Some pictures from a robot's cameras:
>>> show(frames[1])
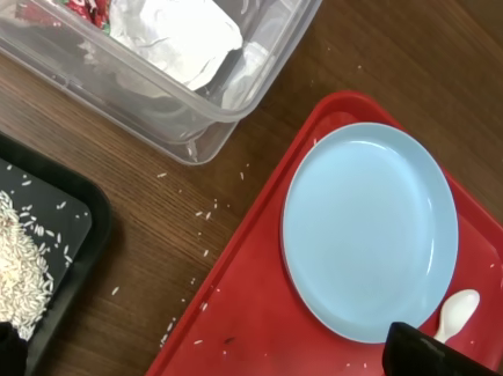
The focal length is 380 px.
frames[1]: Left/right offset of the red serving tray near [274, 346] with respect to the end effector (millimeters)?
Right: 56mm
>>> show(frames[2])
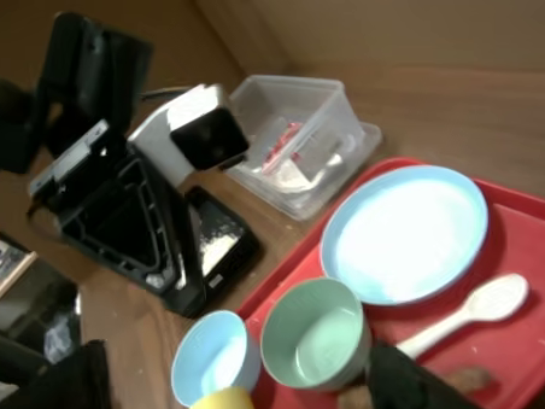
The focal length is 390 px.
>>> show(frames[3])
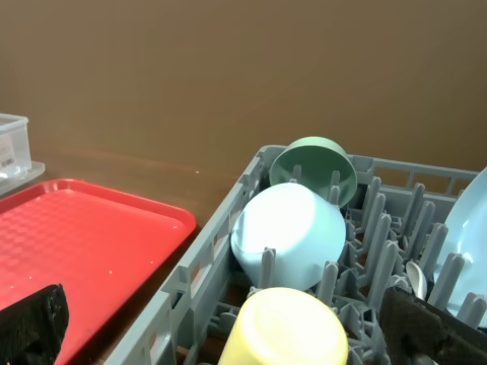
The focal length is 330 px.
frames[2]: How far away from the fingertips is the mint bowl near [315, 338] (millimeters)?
Approx. 361mm
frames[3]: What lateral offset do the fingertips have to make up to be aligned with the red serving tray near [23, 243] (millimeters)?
Left: 261mm
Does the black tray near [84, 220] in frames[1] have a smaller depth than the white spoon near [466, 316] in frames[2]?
Yes
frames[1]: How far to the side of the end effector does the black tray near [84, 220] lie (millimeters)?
Left: 83mm
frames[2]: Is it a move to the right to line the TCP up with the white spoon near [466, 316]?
Yes
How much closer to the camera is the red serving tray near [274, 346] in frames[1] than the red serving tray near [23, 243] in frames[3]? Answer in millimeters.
124mm
